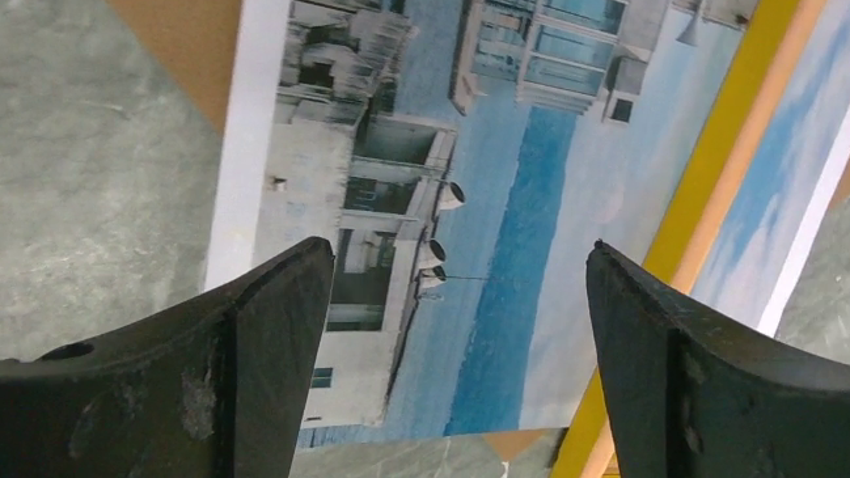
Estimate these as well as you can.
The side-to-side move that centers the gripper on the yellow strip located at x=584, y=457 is six centimetres to the right.
